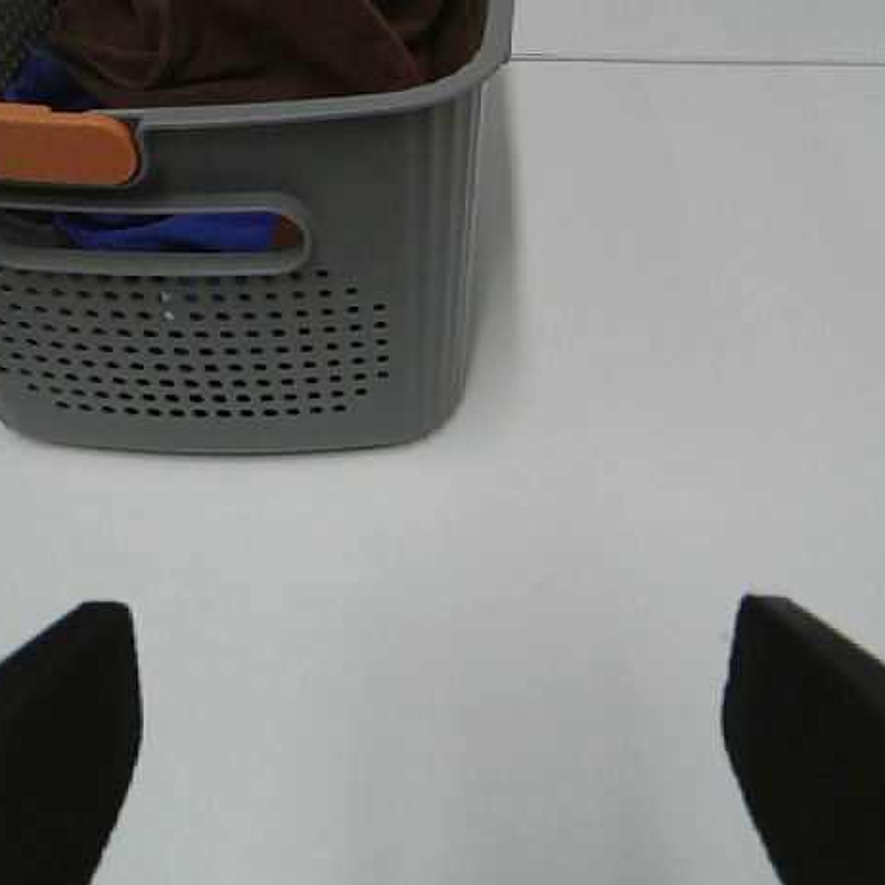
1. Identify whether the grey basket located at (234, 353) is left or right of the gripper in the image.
left
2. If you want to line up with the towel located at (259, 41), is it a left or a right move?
left
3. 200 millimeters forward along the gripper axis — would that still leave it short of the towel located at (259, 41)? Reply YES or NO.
YES.
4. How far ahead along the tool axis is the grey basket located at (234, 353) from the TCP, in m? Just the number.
0.275
